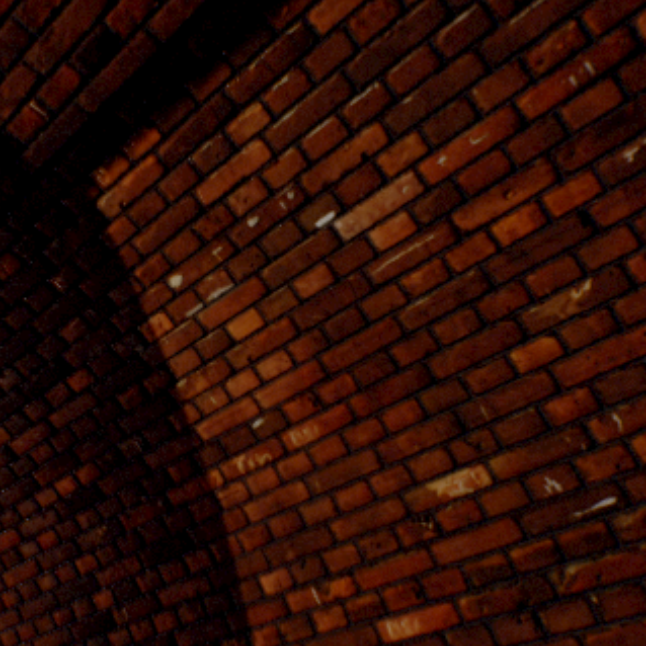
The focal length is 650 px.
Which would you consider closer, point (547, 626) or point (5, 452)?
point (547, 626)

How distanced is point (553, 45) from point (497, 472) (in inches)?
50.5

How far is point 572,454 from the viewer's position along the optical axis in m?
2.17

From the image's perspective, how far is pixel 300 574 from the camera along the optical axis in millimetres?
2534

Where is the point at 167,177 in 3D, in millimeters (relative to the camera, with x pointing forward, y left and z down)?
(2156, 541, -499)

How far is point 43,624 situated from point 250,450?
5.36 ft

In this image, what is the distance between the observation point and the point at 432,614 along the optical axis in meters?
2.32

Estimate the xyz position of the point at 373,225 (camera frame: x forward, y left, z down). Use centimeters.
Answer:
(218, -14, -32)

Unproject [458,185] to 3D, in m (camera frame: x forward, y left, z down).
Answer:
(2.10, -0.39, -0.42)

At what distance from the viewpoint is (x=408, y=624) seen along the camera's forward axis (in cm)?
236

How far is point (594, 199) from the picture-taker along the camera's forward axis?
2041 mm

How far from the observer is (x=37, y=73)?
176 centimetres

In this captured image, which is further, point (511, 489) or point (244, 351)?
point (244, 351)

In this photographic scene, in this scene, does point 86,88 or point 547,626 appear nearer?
point 86,88

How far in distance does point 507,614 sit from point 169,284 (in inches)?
62.3

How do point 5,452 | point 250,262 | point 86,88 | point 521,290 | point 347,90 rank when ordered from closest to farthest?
1. point 86,88
2. point 347,90
3. point 521,290
4. point 250,262
5. point 5,452

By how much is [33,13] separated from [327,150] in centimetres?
95

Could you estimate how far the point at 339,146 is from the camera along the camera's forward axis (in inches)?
82.0

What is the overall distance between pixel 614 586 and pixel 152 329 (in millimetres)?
1717

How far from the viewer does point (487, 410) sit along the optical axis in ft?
7.38

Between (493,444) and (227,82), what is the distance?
1.43m

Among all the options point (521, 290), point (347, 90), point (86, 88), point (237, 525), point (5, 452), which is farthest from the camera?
point (5, 452)

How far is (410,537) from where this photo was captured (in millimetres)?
2368
